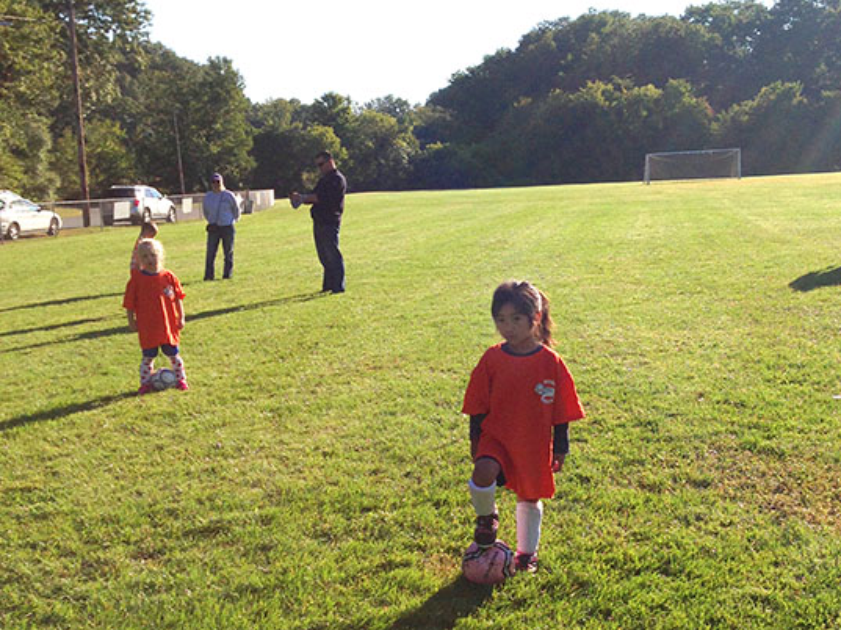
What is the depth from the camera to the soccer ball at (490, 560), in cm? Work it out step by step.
Edges: (461, 563), (513, 563)
Actual size parallel to the image plane ≈ 23.8 cm
Size in pixels = 513 − 461 = 52 px
Focal length ≈ 740 px
Distance from the camera = focal length × actual size / size in pixels = 740 × 23.8 / 52 = 338.7 cm
